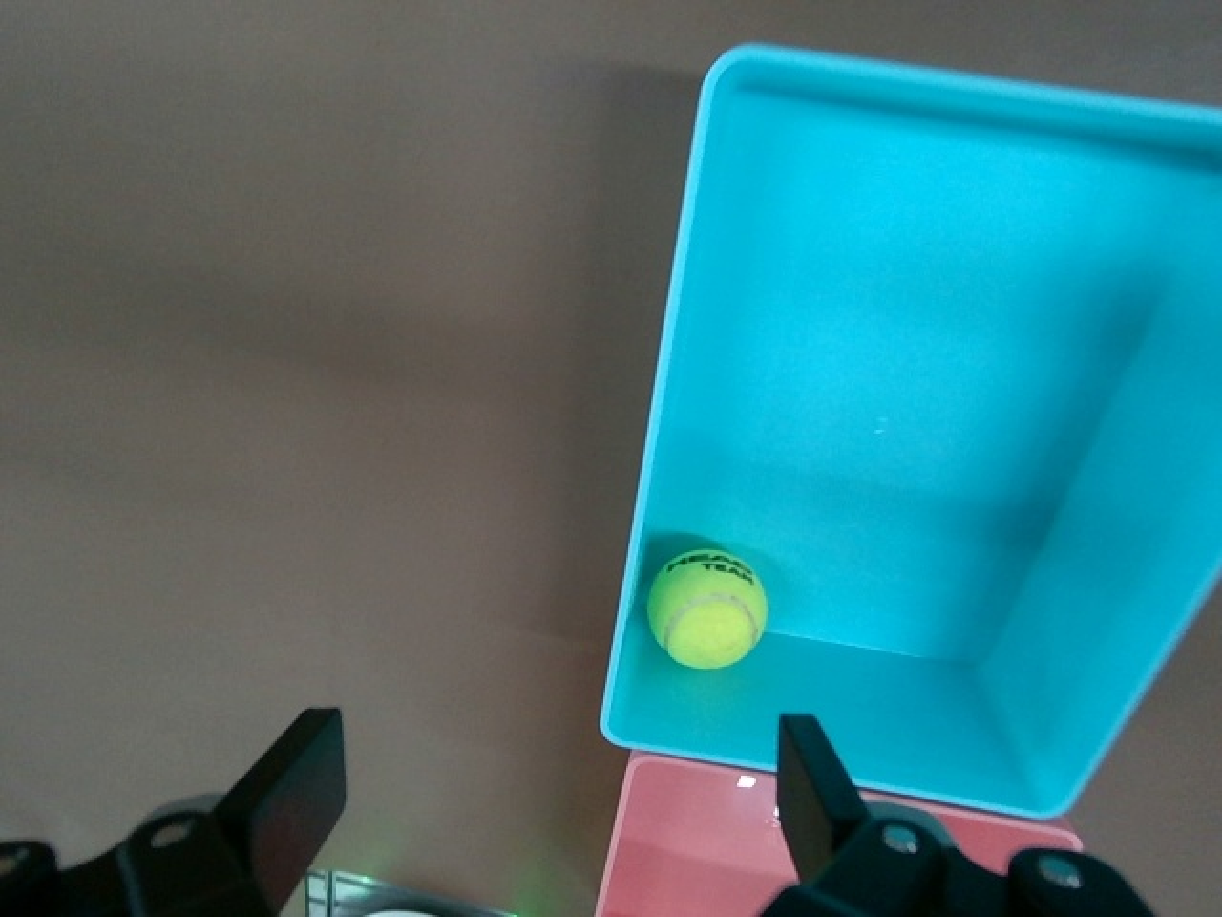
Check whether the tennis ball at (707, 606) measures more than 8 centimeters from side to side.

no

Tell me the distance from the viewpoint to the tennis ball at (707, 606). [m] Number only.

0.380

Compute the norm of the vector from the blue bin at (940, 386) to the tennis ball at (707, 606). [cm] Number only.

16.1

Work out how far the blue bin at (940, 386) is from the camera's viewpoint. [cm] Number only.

36.7

